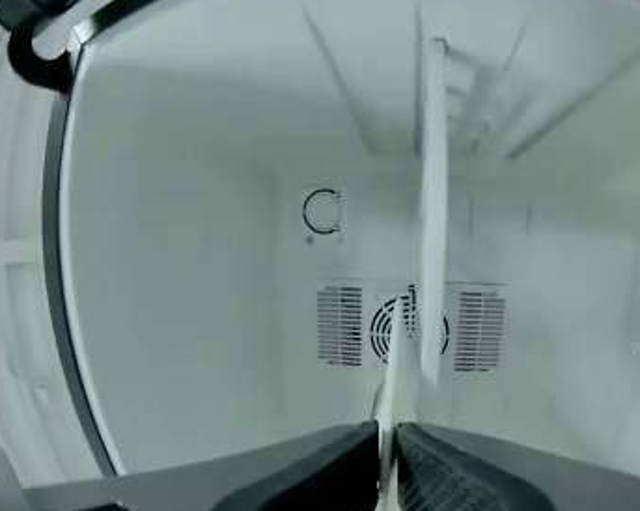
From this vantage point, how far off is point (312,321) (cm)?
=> 36.5 cm.
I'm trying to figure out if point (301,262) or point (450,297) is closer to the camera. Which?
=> Point (450,297).
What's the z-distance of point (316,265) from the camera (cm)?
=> 36.2 cm.
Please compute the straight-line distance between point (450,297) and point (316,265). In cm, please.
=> 17.3 cm.
